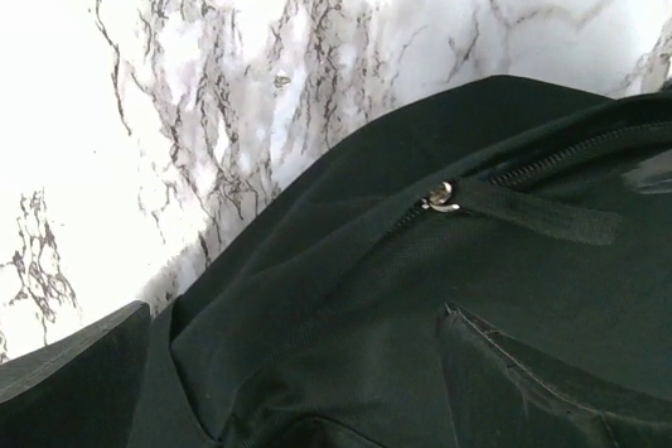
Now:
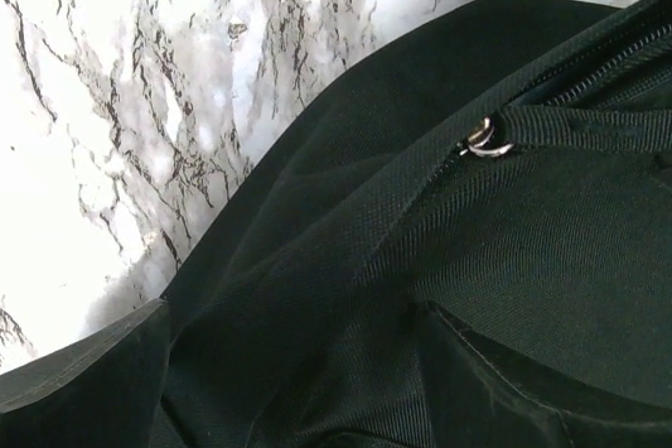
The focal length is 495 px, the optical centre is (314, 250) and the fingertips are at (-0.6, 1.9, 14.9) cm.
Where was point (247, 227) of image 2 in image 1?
[265, 238]
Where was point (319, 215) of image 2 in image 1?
[311, 243]
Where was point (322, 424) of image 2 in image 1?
[299, 406]
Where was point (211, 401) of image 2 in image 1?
[214, 367]
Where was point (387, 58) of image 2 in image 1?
[400, 118]
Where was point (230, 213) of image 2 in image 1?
[252, 229]
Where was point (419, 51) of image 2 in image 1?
[426, 115]
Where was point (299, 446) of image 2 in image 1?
[280, 421]
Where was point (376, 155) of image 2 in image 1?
[373, 195]
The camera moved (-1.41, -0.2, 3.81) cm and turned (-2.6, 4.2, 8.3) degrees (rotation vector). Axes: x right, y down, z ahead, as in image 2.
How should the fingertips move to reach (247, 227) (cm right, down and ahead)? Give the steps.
Same point in image 1: (265, 238)
Lens distortion: small
Without the rotation = (265, 238) rotated by (2.6, -4.2, -8.3) degrees = (225, 225)
Parallax in x = 225 - 247 = -22 px
Pixels from centre = 225 - 314 = -89 px
Depth = (focal length · move right - pixels from centre · move ahead) / parallax = (495 · (-1.41) - (-89) · 3.81) / (-22) = (-697.95 - (-339.09)) / (-22) = -358.86 / (-22) = 16.3 cm
Right of the camera = (x - centre x) · depth / focal length = (247 - 314) · 16.3 / 495 = -2.2 cm
Down from the camera = (y - centre y) · depth / focal length = (227 - 250) · 16.3 / 495 = -0.8 cm
From the fingertips = (right, down, depth) - fingertips = (-2.2, -0.8, 16.3) - (-0.6, 1.9, 14.9) = (-1.6, -2.7, 1.4) cm
If I closed now, would that point be between the fingertips? no
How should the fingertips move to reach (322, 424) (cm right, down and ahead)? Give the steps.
Same point in image 1: (299, 406)
Lens distortion: small
Without the rotation = (299, 406) rotated by (2.6, -4.2, -8.3) degrees = (284, 385)
Parallax in y = 385 - 424 = -39 px
Pixels from centre = 385 - 250 = 135 px
Depth = (focal length · move down - pixels from centre · move ahead) / parallax = (495 · (-0.2) - 135 · 3.81) / (-39) = (-99 - 514.35) / (-39) = -613.35 / (-39) = 15.7 cm
Right of the camera = (x - centre x) · depth / focal length = (322 - 314) · 15.7 / 495 = 0.3 cm
Down from the camera = (y - centre y) · depth / focal length = (424 - 250) · 15.7 / 495 = 5.5 cm
From the fingertips = (right, down, depth) - fingertips = (0.3, 5.5, 15.7) - (-0.6, 1.9, 14.9) = (0.9, 3.6, 0.8) cm
If I closed now, would that point be between the fingertips? no
